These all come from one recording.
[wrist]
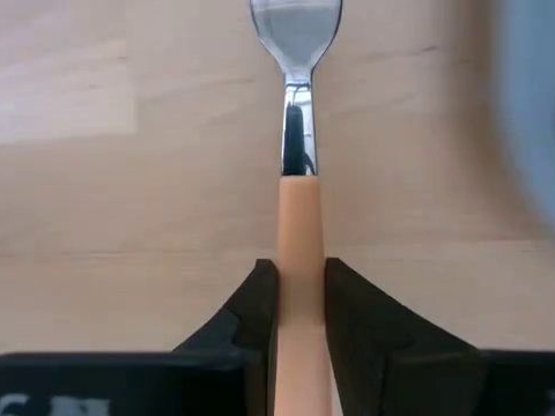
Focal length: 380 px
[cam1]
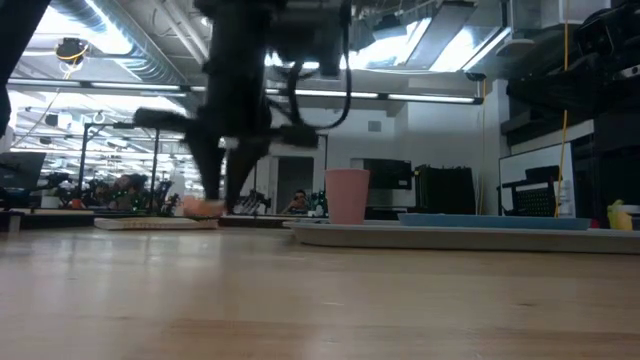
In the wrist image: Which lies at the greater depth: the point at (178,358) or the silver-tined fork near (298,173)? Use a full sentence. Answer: Between the point at (178,358) and the silver-tined fork near (298,173), the greater distance from the camera belongs to the silver-tined fork near (298,173).
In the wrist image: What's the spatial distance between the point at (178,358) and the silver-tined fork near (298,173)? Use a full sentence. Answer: Taking depth into account, the point at (178,358) and the silver-tined fork near (298,173) are 0.064 meters apart.
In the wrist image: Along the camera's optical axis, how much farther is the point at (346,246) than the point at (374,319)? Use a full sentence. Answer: The offset in depth of the point at (346,246) relative to the point at (374,319) is 0.058 meters.
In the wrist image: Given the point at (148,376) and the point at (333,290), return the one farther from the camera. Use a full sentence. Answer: Of the pair the point at (148,376) and the point at (333,290), the one farther out is the point at (333,290).
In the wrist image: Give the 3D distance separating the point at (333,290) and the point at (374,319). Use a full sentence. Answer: Between the point at (333,290) and the point at (374,319), the distance is 0.017 meters.
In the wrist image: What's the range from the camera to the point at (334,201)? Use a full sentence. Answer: The distance from the camera to the point at (334,201) is 0.123 meters.
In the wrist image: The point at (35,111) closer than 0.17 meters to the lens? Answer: yes
